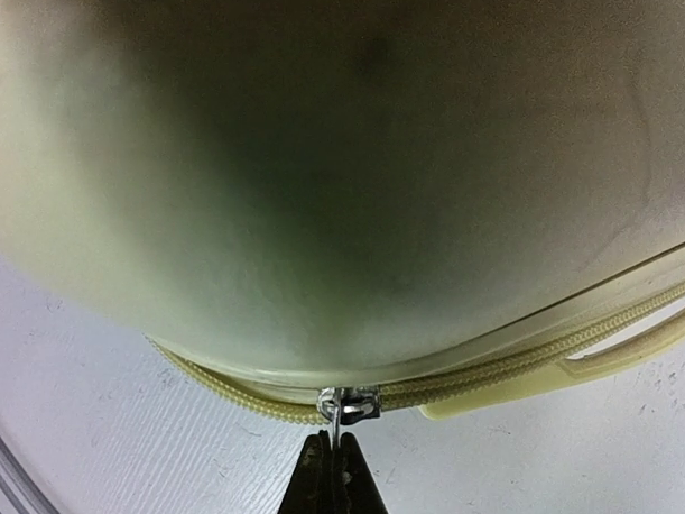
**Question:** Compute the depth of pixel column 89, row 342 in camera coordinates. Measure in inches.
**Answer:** 8.5

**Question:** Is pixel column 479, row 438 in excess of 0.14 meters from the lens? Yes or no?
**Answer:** yes

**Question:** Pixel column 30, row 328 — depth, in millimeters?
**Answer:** 221

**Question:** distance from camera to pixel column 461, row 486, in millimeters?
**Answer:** 175

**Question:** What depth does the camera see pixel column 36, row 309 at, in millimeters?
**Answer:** 226

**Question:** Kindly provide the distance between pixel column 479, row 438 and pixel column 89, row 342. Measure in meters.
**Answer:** 0.248

